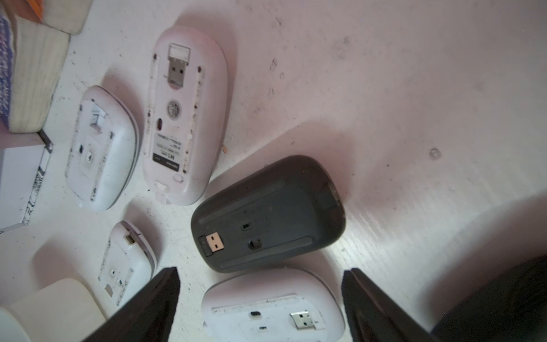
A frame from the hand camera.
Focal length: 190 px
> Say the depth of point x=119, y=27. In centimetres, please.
16 centimetres.
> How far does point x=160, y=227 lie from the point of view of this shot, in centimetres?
19 centimetres.
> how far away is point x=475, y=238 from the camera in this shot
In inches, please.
4 inches.
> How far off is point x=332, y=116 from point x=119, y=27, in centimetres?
18 centimetres.
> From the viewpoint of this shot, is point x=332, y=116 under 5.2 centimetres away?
Nope.
